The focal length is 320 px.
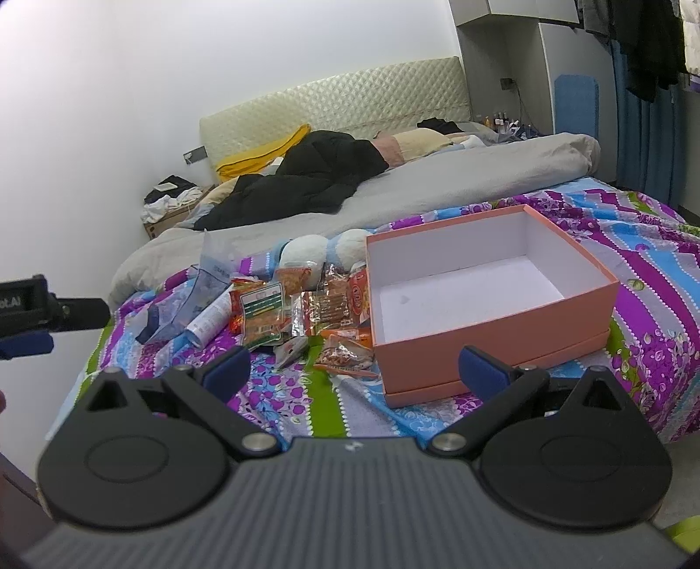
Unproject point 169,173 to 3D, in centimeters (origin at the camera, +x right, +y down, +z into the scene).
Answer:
(-136.2, -70.4, 203.4)

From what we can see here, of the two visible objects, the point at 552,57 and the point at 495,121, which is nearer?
the point at 552,57

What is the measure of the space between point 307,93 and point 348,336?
182.5cm

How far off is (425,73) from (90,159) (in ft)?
6.969

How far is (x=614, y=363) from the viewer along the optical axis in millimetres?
335

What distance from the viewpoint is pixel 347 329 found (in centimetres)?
54.0

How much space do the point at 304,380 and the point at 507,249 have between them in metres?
0.470

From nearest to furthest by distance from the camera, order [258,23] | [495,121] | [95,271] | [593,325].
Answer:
[593,325], [95,271], [258,23], [495,121]

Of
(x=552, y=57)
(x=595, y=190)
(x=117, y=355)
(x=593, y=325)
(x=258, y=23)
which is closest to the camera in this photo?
(x=593, y=325)

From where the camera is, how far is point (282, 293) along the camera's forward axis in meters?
0.645

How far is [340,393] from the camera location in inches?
17.84

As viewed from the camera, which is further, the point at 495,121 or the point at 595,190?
the point at 495,121

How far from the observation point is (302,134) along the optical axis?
1.816 metres

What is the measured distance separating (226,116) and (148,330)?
1727mm

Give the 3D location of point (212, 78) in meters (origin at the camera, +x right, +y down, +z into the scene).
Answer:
(-0.963, -1.302, 1.774)

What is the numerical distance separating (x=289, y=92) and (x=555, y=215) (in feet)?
5.789

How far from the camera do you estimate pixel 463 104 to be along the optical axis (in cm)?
193.7

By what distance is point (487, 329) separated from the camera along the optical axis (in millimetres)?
340

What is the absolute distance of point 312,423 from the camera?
0.406 meters

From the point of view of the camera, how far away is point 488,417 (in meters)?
0.064

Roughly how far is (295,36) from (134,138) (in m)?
1.295

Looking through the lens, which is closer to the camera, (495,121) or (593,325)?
(593,325)

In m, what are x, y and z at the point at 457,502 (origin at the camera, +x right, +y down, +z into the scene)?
(0.016, 0.037, 0.040)
